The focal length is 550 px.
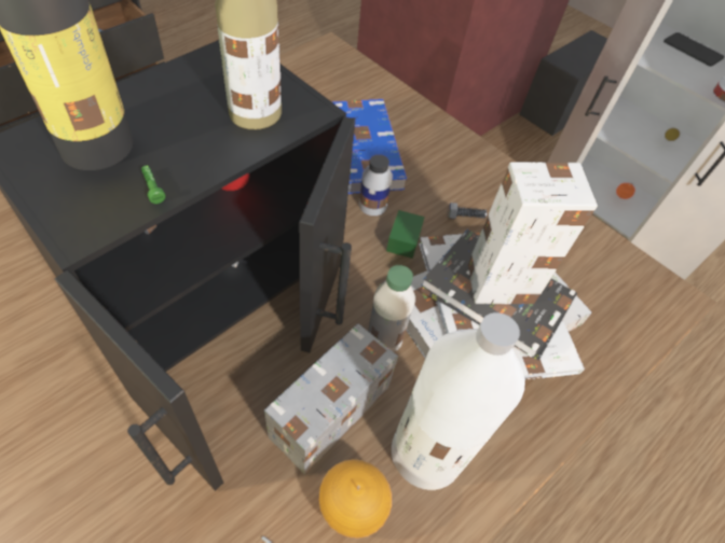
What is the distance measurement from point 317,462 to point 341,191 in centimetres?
33.3

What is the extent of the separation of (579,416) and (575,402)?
0.02 m

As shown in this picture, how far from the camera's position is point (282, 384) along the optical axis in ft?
2.38

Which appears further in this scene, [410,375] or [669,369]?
[669,369]

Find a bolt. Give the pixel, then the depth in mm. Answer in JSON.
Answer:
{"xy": [464, 212], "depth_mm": 911}

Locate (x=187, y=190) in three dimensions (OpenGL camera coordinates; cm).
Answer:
(-17.7, 8.2, -54.5)

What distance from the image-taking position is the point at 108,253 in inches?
25.66

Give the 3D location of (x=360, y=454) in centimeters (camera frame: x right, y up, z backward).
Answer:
(-0.3, -22.6, -68.4)

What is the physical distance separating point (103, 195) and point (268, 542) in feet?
1.37

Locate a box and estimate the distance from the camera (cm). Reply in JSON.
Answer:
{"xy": [330, 398], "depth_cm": 62.2}

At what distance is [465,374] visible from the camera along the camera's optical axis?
46.6 centimetres

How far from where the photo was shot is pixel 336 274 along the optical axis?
0.82 meters

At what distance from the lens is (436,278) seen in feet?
2.49

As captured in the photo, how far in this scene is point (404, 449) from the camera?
0.62 meters

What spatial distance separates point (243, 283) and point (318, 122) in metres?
0.29

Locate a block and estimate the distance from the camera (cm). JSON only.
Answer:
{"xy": [405, 234], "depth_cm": 85.1}

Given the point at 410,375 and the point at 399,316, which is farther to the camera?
the point at 410,375

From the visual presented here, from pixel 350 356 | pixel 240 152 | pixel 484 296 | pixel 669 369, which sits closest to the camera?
pixel 240 152

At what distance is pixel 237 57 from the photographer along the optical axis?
535 mm

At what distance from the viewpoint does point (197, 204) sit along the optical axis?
710 mm

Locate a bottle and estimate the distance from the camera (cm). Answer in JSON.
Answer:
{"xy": [393, 307], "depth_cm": 67.6}
